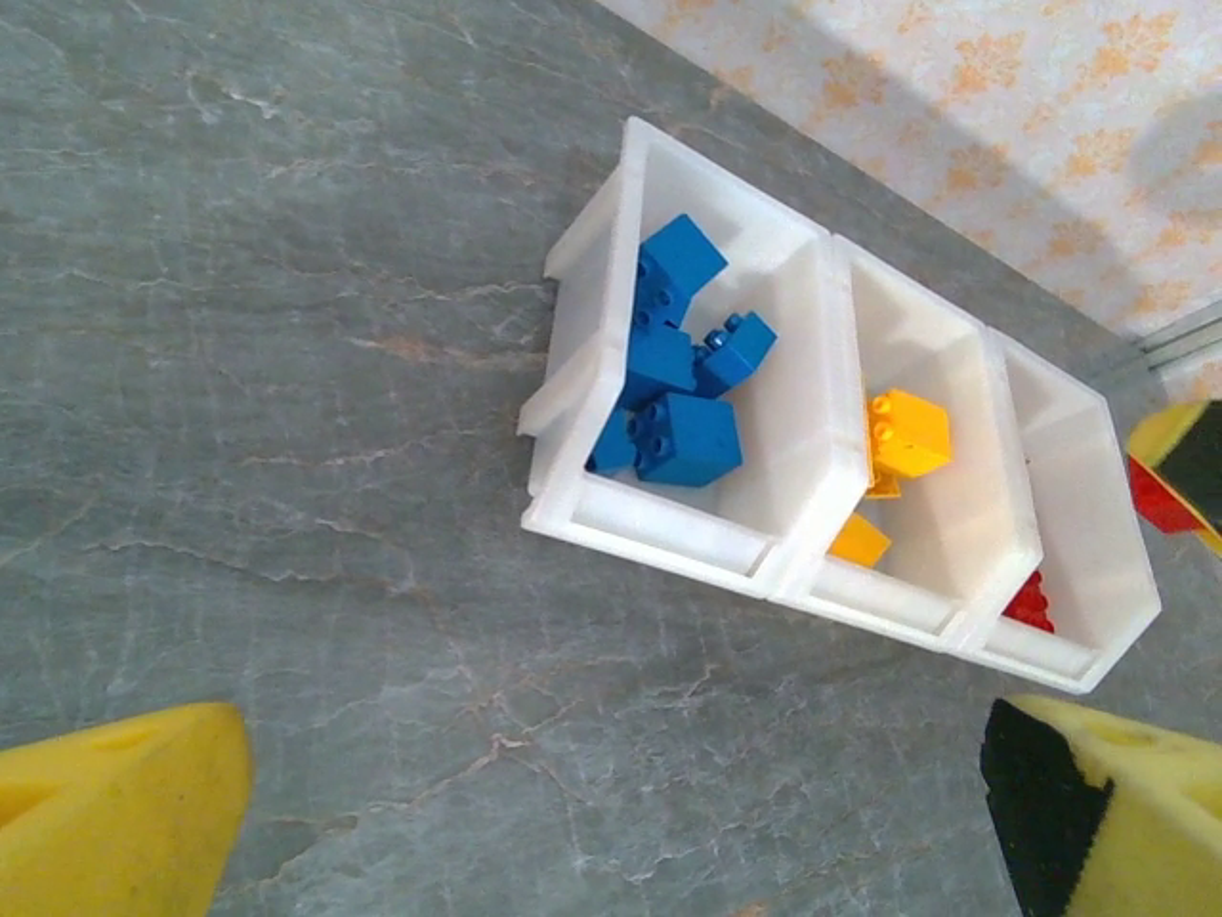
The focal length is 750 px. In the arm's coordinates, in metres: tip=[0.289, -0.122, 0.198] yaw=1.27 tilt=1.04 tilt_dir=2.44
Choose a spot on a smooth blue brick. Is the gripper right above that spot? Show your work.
Smooth blue brick: pixel (659, 352)
Going straight down, the gripper lands at: (290, 796)
Error right in the image: about 0.121 m
Error up in the image: about 0.187 m
Image right, in the arm's axes = (cos(yaw), sin(yaw)) = (cos(1.27), sin(1.27)) = (0.296, 0.955)
Image up, in the arm's axes = (-sin(yaw), cos(yaw)) = (-0.955, 0.296)
Move = error right * image right + error up * image up = 0.121 * (0.296, 0.955) + 0.187 * (-0.955, 0.296) = (-0.143, 0.171) m
Goal = tip + move = (0.289, -0.122) + (-0.143, 0.171) = (0.146, 0.049) m
Distance to move = sqrt((-0.143)^2 + 0.171^2) = 0.223 m
Lined up (within 0.02 m)? 0.223 >= 0.02, so no
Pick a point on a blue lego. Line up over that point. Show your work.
Blue lego: pixel (684, 434)
Going straight down, the gripper lands at: (290, 796)
Error right in the image: about 0.134 m
Error up in the image: about 0.149 m
Image right, in the arm's axes = (cos(yaw), sin(yaw)) = (cos(1.27), sin(1.27)) = (0.296, 0.955)
Image up, in the arm's axes = (-sin(yaw), cos(yaw)) = (-0.955, 0.296)
Move = error right * image right + error up * image up = 0.134 * (0.296, 0.955) + 0.149 * (-0.955, 0.296) = (-0.103, 0.172) m
Goal = tip + move = (0.289, -0.122) + (-0.103, 0.172) = (0.186, 0.050) m
Distance to move = sqrt((-0.103)^2 + 0.172^2) = 0.200 m
Lined up before the move (within 0.02 m)? 0.200 >= 0.02, so no
